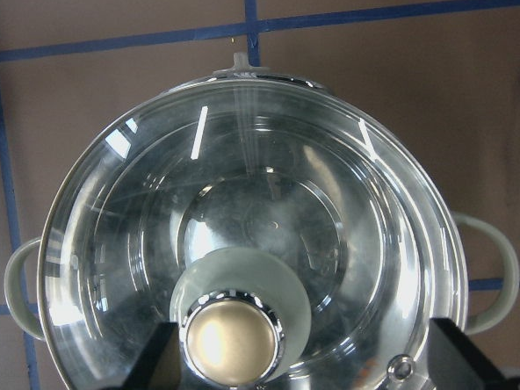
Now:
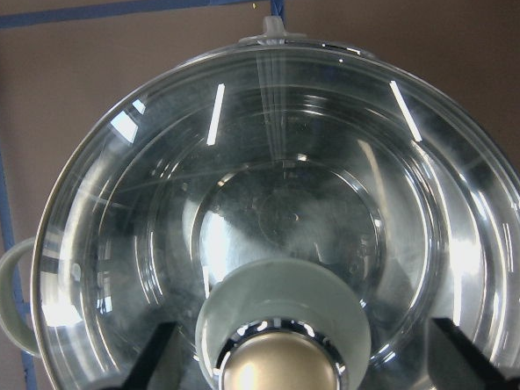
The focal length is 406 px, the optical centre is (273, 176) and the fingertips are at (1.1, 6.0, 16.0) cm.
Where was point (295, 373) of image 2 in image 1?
[243, 332]
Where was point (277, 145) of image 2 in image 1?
[251, 159]
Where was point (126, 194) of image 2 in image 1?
[119, 203]
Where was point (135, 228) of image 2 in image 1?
[127, 234]
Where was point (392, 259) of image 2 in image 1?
[352, 261]
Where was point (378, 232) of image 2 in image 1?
[340, 237]
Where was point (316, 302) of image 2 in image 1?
[266, 281]
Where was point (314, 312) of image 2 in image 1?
[264, 289]
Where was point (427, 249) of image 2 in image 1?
[382, 252]
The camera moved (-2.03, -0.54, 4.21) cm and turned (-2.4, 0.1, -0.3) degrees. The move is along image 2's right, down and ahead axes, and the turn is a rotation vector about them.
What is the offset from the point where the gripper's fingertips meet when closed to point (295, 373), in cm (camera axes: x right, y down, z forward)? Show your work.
Same point in image 1: (243, 332)
Lens distortion: small
Without the rotation = (243, 332) rotated by (2.4, -0.1, 0.3) degrees = (242, 313)
Shift in y = 313 - 373 = -60 px
Pixels from centre = 313 - 176 = 137 px
Depth = (focal length * move down - pixels from centre * move ahead) / shift = (406 * (-0.54) - 137 * 4.21) / (-60) = (-219.24 - 576.77) / (-60) = -796.01 / (-60) = 13.3 cm
Right of the camera = (x - centre x) * depth / focal length = (295 - 273) * 13.3 / 406 = 0.7 cm
Down from the camera = (y - centre y) * depth / focal length = (373 - 176) * 13.3 / 406 = 6.5 cm
From the fingertips = (right, down, depth) - fingertips = (0.7, 6.5, 13.3) - (1.1, 6.0, 16.0) = (-0.4, 0.5, -2.7) cm
If I closed now, would that point be between the fingertips? maybe
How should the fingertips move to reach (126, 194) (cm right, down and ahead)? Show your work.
Same point in image 1: (119, 203)
Lens distortion: small
Without the rotation = (119, 203) rotated by (2.4, -0.1, 0.3) degrees = (118, 185)
Shift in y = 185 - 194 = -9 px, too small to triangulate
Depth by eye ~ 21.5 cm
Right of the camera = (x - centre x) * depth / focal length = (126 - 273) * 21.5 / 406 = -7.8 cm
Down from the camera = (y - centre y) * depth / focal length = (194 - 176) * 21.5 / 406 = 1.0 cm
From the fingertips = (right, down, depth) - fingertips = (-7.8, 1.0, 21.5) - (1.1, 6.0, 16.0) = (-8.9, -5.0, 5.5) cm
If I closed now, would that point be between the fingertips? no
